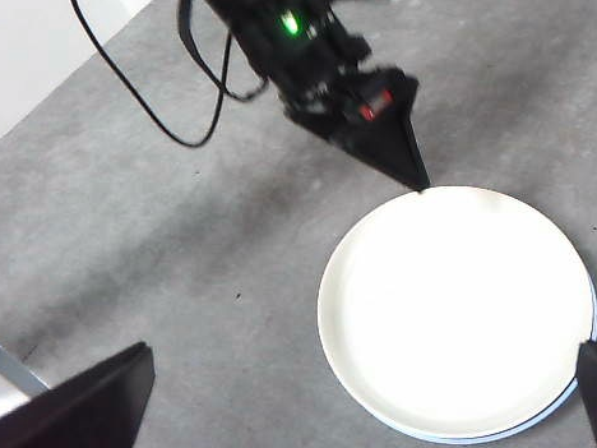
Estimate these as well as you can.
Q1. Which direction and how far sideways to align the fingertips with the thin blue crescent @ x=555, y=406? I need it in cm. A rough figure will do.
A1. right by 13 cm

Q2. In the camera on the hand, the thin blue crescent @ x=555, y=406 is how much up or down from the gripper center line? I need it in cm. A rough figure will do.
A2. down by 18 cm

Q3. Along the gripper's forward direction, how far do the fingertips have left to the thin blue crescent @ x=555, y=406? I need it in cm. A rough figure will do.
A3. approx. 21 cm

